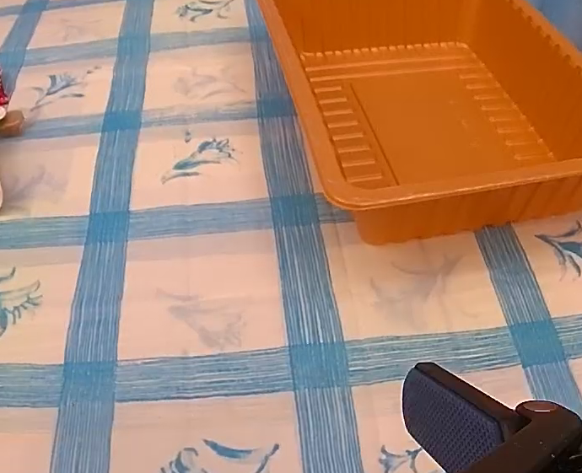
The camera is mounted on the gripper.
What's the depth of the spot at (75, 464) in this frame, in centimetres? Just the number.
28.0
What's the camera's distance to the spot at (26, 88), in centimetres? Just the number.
50.3
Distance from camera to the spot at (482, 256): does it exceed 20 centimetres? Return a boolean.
True
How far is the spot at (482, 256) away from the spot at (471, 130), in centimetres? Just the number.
12.7
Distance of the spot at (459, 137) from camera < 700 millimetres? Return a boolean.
True
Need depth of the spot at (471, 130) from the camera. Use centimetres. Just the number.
46.0
